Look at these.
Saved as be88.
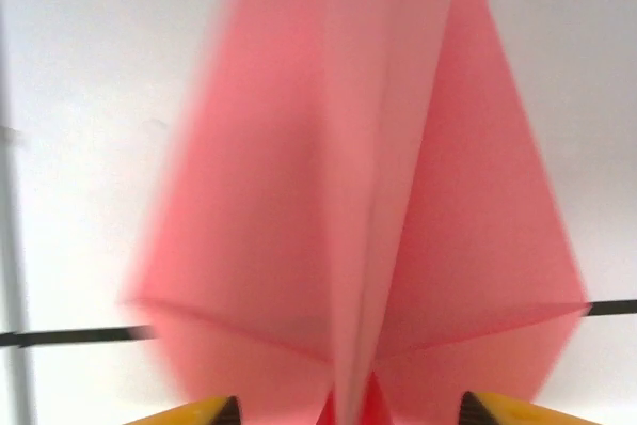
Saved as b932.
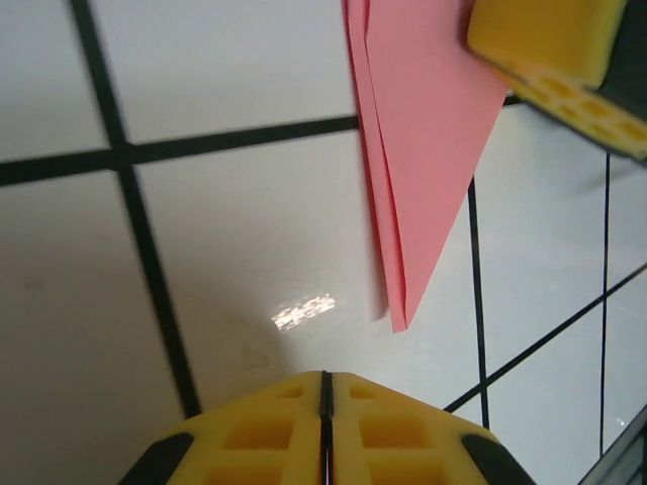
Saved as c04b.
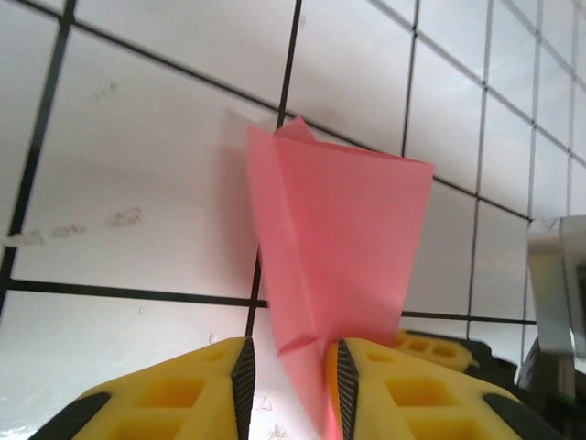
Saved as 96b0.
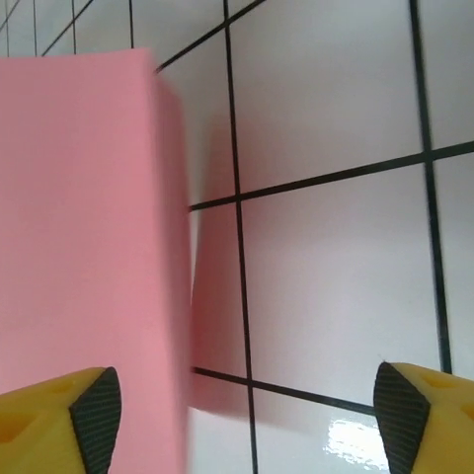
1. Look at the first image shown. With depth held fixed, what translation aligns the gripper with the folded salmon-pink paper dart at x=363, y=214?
right: 0.2 inches / up: 1.2 inches
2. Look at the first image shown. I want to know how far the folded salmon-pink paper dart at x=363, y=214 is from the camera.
around 4.7 inches
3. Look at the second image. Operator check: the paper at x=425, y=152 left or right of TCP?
right
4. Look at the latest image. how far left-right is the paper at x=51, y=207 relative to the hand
left: 2.8 inches
